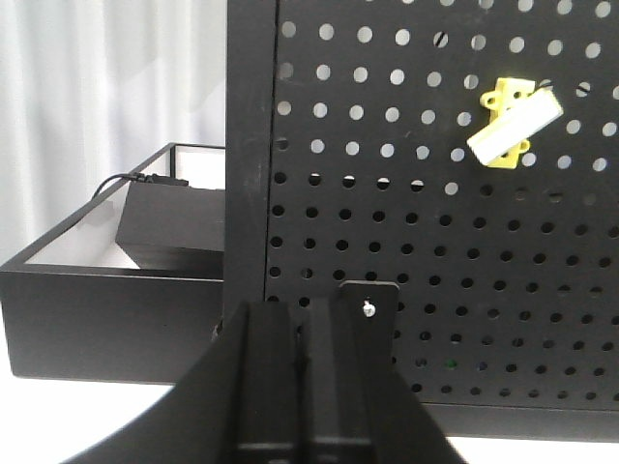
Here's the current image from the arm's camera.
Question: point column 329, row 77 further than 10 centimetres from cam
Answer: Yes.

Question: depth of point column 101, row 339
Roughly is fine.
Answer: 28 centimetres.

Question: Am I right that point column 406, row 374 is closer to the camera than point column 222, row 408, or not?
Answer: No.

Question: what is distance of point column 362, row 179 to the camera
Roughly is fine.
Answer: 22 centimetres.

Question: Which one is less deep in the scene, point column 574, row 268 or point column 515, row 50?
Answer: Point column 515, row 50.

